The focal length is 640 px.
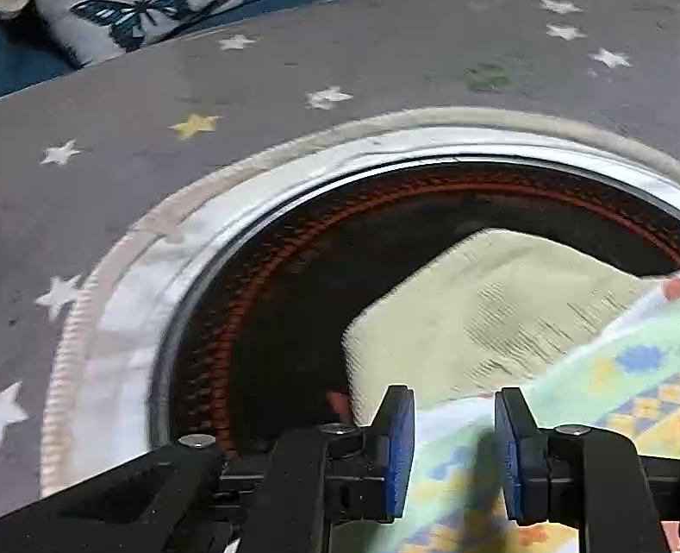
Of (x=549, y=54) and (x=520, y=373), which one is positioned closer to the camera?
(x=520, y=373)

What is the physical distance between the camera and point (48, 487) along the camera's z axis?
0.195 m

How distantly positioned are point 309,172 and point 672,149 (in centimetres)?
18.3

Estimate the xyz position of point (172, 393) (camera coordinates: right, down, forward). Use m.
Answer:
(-0.061, 0.042, 0.224)

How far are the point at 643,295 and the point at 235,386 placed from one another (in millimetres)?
144

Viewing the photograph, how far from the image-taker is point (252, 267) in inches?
10.44

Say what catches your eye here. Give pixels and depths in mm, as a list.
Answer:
- patterned cloth (632, 383): 177 mm
- round black burner (313, 297): 250 mm
- folded pale towel (502, 305): 211 mm

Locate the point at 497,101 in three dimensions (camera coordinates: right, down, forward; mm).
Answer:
(84, -95, 333)

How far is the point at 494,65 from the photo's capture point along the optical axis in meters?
0.364

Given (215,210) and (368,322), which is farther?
(215,210)

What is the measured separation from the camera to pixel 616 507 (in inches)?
2.98

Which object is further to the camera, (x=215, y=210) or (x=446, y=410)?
(x=215, y=210)

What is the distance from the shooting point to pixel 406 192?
290mm

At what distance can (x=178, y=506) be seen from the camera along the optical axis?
0.079 metres

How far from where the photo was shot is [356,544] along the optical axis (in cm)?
16.1

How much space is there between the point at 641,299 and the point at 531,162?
4.79 inches

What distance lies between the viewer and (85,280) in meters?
0.267

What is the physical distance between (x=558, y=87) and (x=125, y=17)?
3.654 ft
